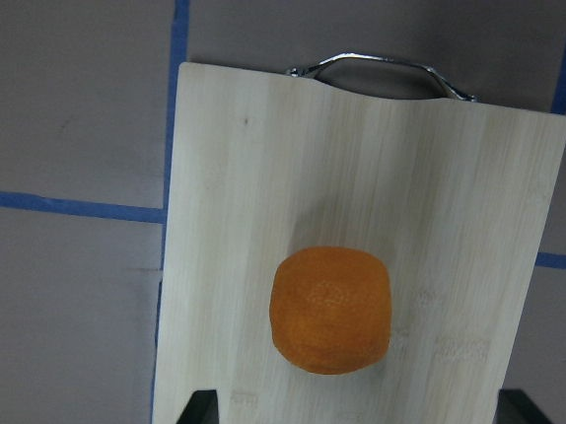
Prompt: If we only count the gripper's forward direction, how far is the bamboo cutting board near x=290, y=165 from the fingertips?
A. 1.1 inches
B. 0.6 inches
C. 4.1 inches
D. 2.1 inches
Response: C

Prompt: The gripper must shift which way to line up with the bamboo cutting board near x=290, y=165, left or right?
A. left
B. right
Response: A

